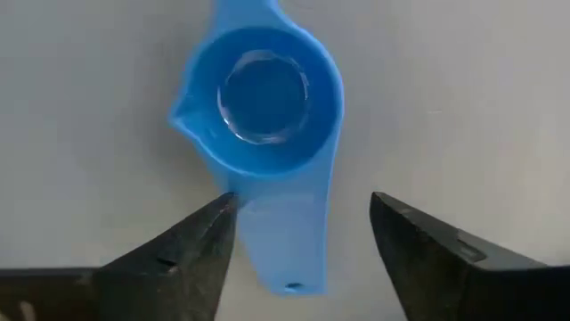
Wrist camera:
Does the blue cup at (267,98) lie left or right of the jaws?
Left
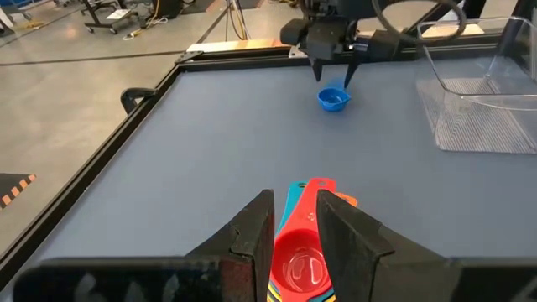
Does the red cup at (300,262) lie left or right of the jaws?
Right
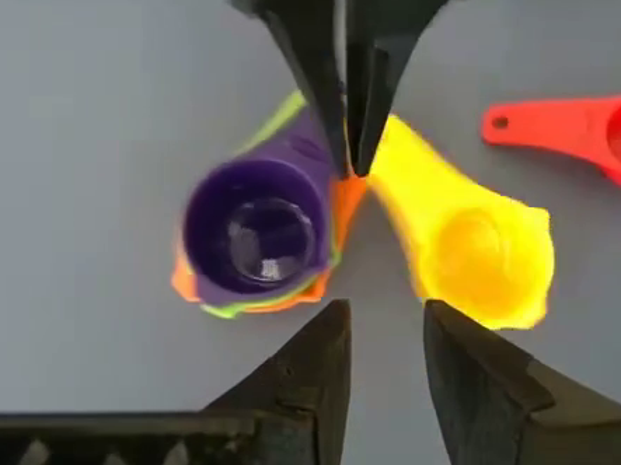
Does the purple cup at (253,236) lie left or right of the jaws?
Left
